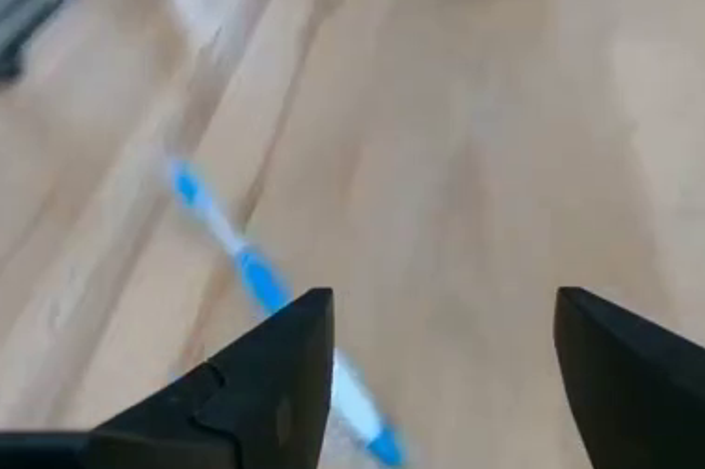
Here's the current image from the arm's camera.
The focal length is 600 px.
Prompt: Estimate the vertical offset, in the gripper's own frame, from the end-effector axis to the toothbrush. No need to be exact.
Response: Down by 9 cm

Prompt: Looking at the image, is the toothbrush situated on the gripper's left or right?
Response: Left

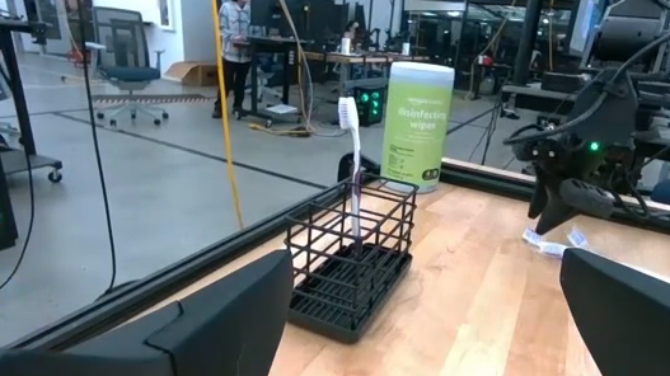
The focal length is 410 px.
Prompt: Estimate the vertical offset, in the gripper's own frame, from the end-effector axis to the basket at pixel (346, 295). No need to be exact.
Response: Down by 17 cm

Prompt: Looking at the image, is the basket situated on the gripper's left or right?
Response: Left

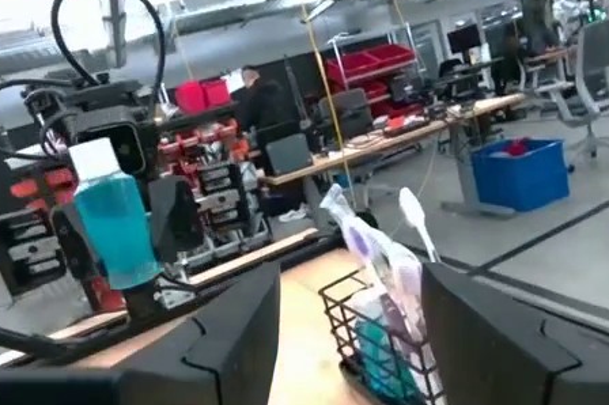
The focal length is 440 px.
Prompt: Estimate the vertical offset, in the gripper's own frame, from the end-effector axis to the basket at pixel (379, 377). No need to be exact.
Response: Down by 22 cm

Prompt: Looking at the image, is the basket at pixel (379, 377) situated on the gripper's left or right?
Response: Right

